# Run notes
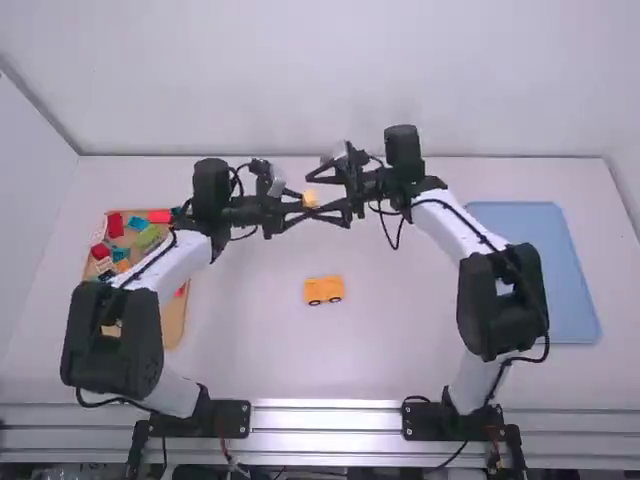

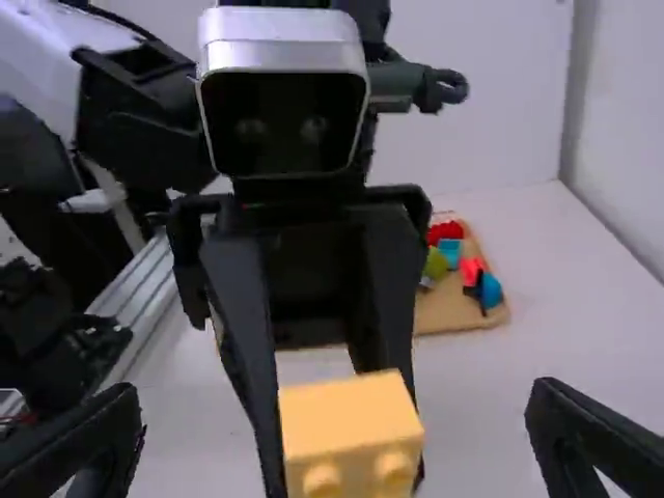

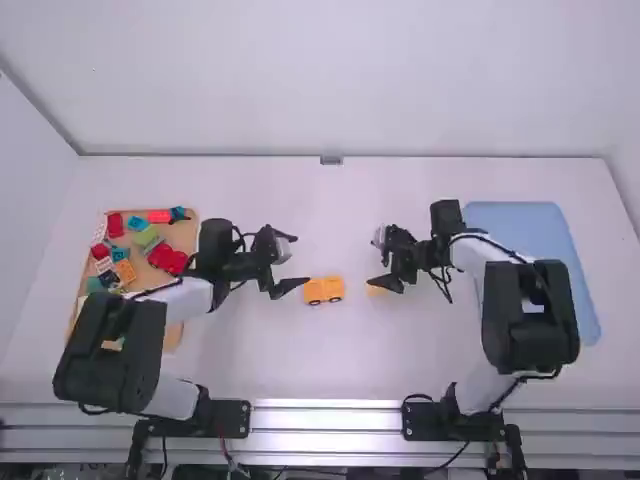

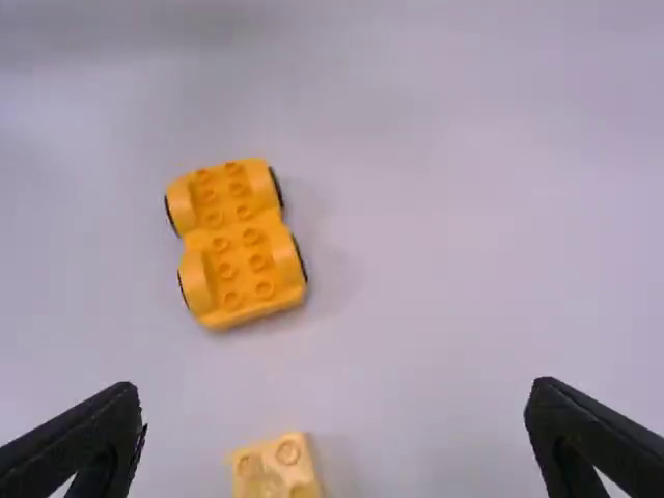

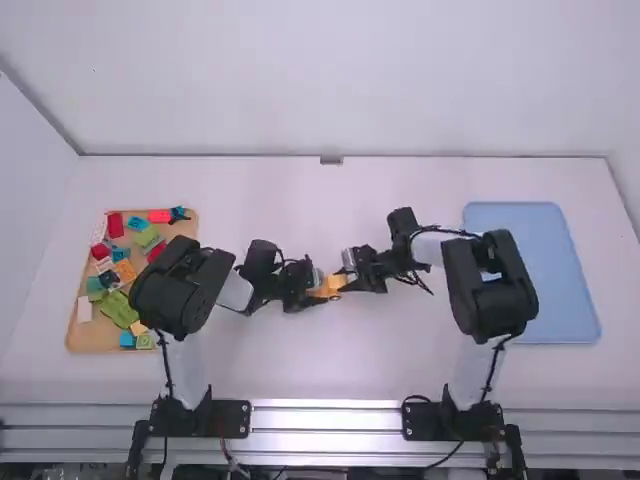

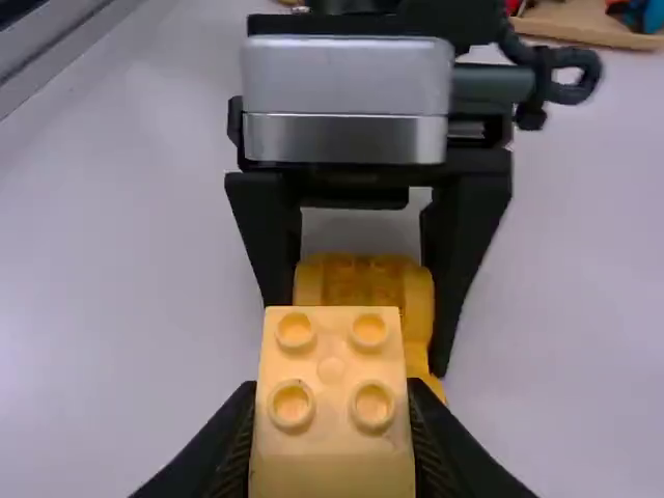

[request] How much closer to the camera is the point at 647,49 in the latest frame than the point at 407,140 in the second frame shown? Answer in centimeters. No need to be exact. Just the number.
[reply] 40
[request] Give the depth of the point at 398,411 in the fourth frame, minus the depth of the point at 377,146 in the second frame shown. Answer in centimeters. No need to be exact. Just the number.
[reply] -58
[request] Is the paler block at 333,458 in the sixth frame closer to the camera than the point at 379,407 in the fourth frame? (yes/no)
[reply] Yes
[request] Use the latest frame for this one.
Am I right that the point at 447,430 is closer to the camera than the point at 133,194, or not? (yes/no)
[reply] Yes
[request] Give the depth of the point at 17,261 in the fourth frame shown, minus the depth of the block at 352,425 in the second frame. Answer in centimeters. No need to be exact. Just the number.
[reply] 14
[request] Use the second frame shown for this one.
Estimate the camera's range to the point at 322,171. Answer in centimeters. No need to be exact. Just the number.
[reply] 12
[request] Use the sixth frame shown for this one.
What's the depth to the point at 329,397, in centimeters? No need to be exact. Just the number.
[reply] 8
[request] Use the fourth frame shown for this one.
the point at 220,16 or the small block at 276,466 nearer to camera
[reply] small block at 276,466
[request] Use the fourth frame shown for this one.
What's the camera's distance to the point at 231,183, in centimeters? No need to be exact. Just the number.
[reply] 22
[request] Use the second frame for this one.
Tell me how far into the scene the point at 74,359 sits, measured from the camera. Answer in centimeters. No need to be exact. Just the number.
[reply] 45
